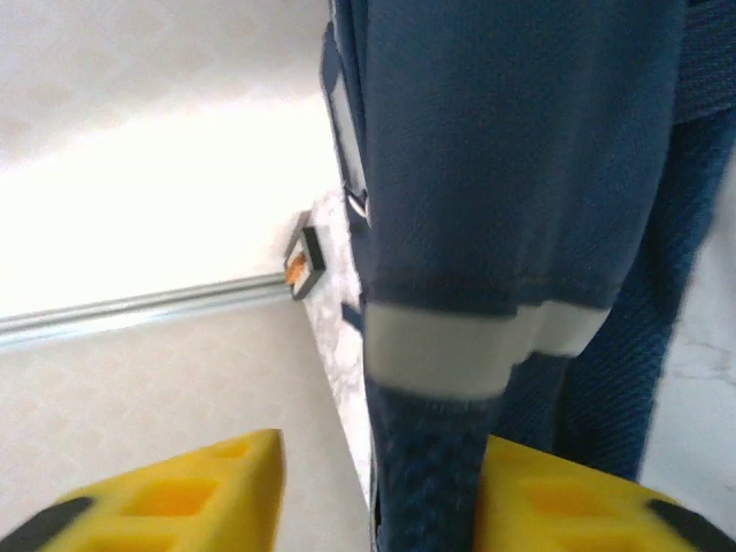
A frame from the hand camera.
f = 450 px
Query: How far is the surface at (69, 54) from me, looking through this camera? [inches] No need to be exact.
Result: 13 inches
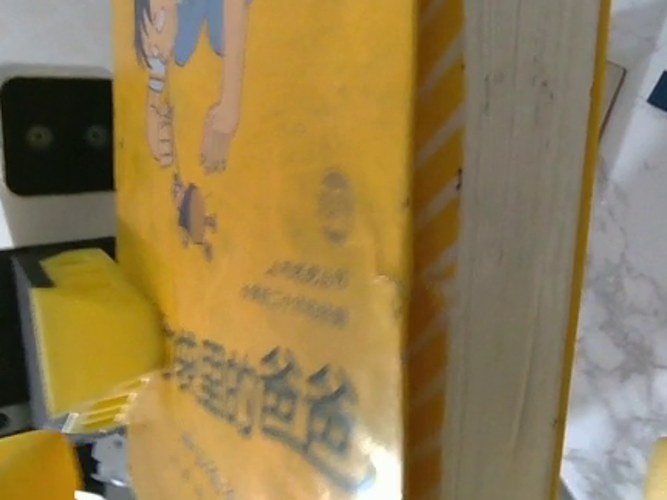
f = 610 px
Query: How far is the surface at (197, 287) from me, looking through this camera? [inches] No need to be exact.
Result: 5 inches
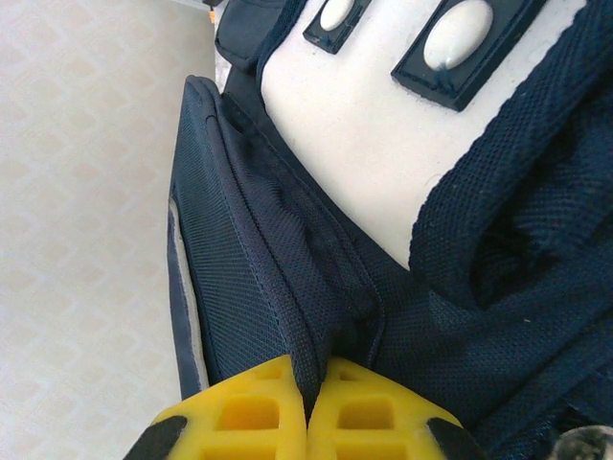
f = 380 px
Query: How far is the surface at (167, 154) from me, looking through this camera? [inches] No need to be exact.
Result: 22 inches
